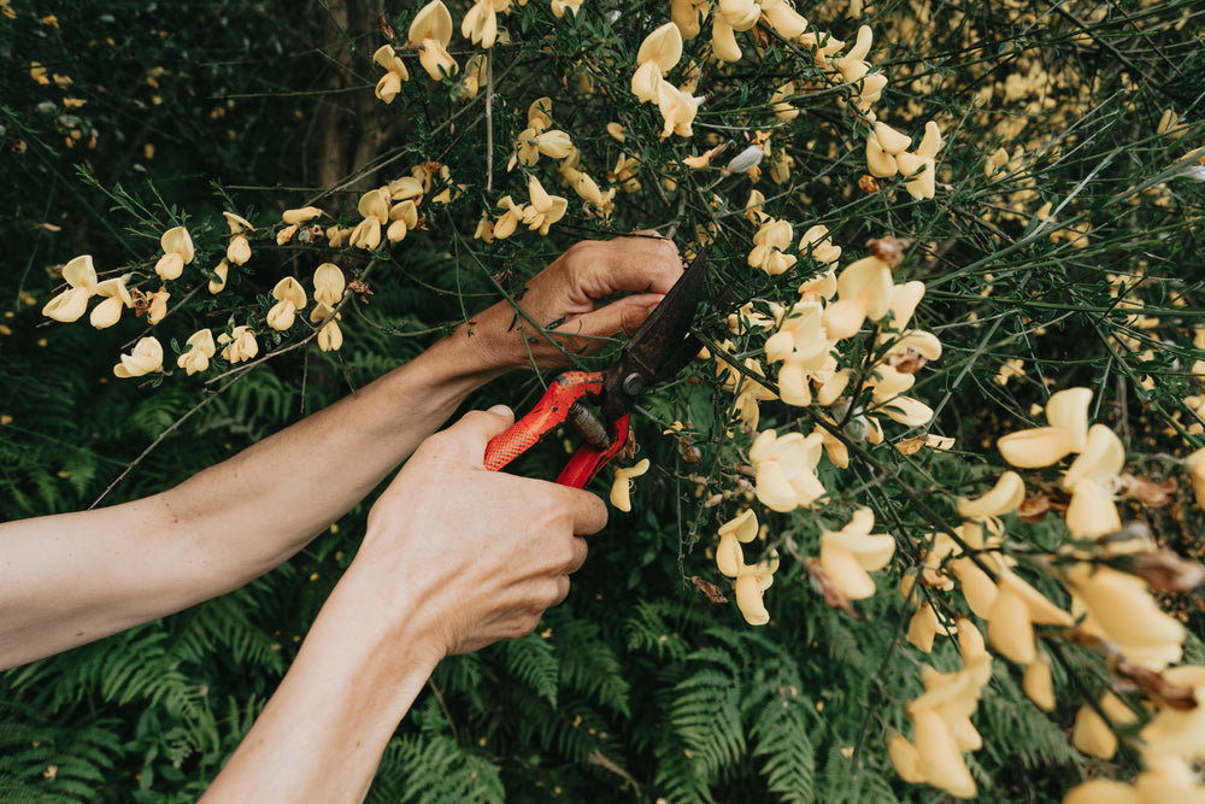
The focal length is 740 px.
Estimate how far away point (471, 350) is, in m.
0.514
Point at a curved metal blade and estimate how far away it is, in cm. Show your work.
Pixel: (657, 344)
Opposite edges: (607, 420), (706, 259)
Size in pixels = sqrt((706 - 607)^2 + (420 - 259)^2) = 189 px
Real size ≈ 10.4 cm
Depth = focal length * real size / size in pixels = 740 * 10.4 / 189 = 40.7 cm
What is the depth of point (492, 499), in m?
0.408
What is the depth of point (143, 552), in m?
0.495
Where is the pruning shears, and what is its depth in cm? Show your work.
Pixel: (609, 387)
Opposite edges: (491, 469), (705, 271)
Size in pixels = sqrt((705 - 491)^2 + (469 - 271)^2) = 292 px
Real size ≈ 16.9 cm
Depth = focal length * real size / size in pixels = 740 * 16.9 / 292 = 42.8 cm
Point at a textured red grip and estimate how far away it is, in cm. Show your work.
Pixel: (541, 417)
Opposite edges: (486, 465), (599, 371)
Size in pixels = sqrt((599 - 486)^2 + (465 - 371)^2) = 147 px
Real size ≈ 8.6 cm
Depth = focal length * real size / size in pixels = 740 * 8.6 / 147 = 43.3 cm
